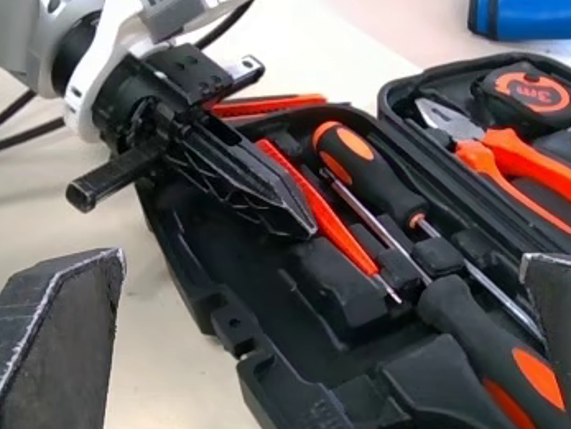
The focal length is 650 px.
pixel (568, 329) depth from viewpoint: 9cm
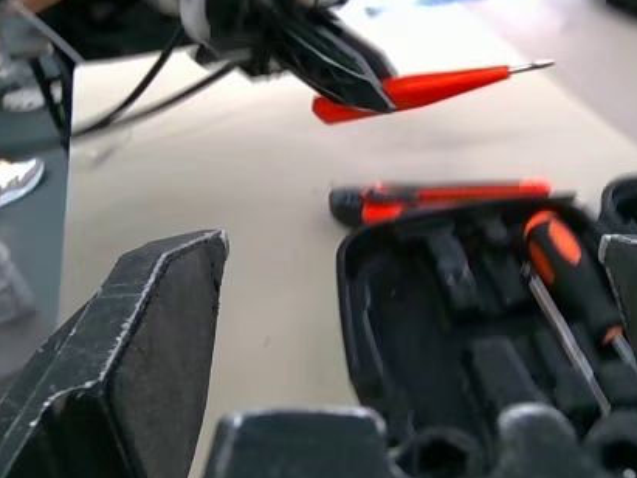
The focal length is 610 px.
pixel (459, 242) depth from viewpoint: 31cm
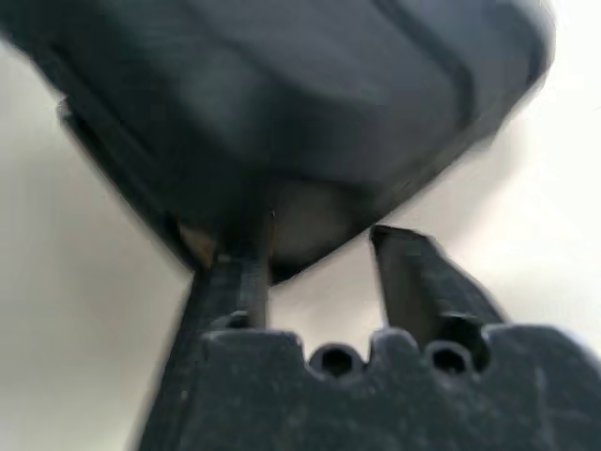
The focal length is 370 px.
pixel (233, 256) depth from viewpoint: 8cm
